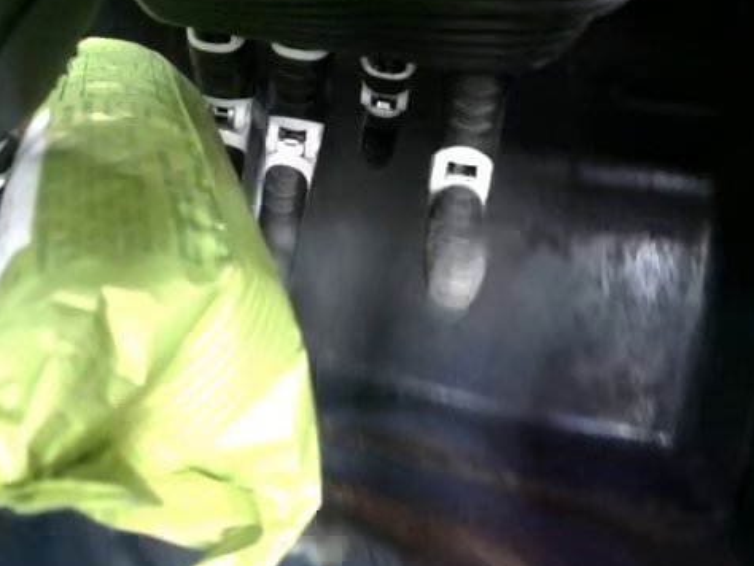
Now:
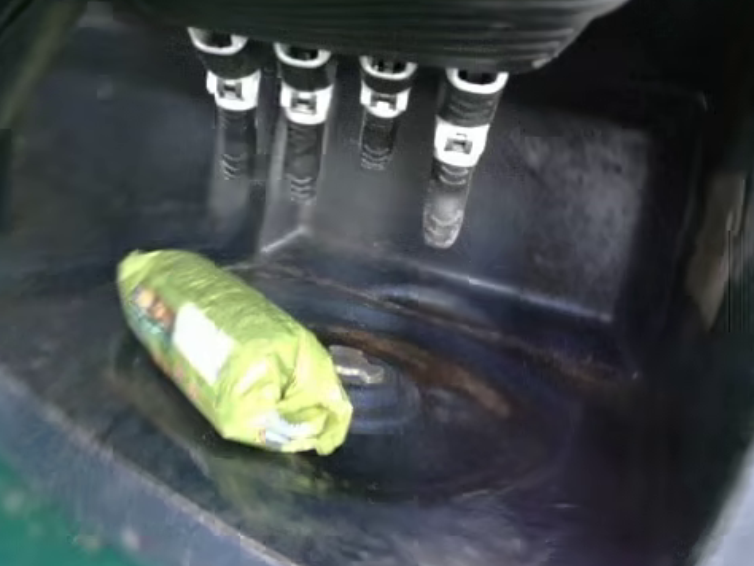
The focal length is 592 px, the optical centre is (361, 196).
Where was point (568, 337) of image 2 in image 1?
[616, 473]
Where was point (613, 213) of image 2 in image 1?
[666, 291]
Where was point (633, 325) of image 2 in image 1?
[708, 445]
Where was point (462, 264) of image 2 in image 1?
[456, 378]
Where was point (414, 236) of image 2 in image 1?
[388, 339]
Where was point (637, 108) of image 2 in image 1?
[688, 147]
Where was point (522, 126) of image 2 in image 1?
[539, 182]
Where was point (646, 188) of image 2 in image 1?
[709, 254]
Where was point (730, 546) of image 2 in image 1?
out of view
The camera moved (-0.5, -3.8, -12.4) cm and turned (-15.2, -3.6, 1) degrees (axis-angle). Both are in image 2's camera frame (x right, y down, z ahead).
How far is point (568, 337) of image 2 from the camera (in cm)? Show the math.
In image 1: (616, 473)
Lens distortion: too large to triangulate
Depth ≈ 38.9 cm
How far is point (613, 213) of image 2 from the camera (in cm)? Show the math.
In image 1: (666, 291)
Lens distortion: too large to triangulate
Depth ≈ 38.5 cm
